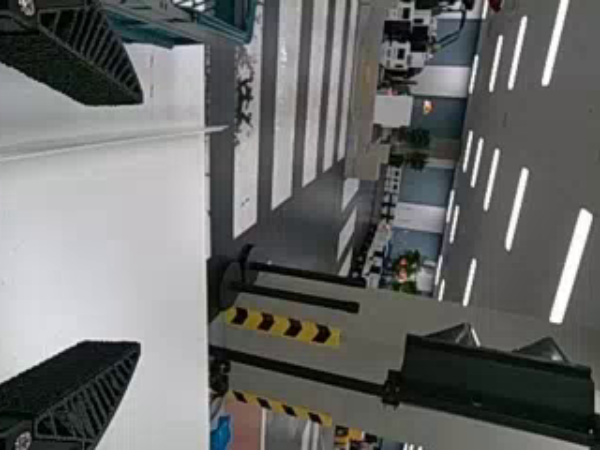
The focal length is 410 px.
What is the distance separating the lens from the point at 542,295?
4.523 meters

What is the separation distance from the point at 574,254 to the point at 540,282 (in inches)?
36.08

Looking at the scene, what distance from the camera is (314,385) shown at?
2713 mm

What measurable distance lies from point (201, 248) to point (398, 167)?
15.612 m

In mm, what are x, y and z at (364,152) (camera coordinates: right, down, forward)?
(1143, -1282, 7225)

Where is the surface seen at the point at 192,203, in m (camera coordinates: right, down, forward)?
(-0.178, -0.036, 0.669)

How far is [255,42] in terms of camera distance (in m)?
2.634

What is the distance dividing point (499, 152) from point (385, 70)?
328.8 centimetres

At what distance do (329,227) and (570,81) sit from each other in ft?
11.532

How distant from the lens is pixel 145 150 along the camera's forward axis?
1.762ft

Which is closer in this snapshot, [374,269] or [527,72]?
[527,72]

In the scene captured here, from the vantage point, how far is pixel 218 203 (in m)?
2.477

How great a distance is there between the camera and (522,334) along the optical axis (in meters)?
2.739

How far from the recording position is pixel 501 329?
2.798 meters

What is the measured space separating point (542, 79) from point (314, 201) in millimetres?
3836

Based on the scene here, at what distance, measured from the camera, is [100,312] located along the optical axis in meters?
0.497

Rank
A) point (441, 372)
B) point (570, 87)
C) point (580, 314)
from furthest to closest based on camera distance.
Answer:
1. point (570, 87)
2. point (580, 314)
3. point (441, 372)

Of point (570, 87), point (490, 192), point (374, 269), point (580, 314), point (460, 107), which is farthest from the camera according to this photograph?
point (460, 107)

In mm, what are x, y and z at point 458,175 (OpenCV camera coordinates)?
(5401, -1700, 13917)

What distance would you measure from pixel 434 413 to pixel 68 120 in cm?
266.2

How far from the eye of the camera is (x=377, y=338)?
263.6 cm

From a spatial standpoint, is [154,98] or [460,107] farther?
[460,107]

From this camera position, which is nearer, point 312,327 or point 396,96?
point 312,327
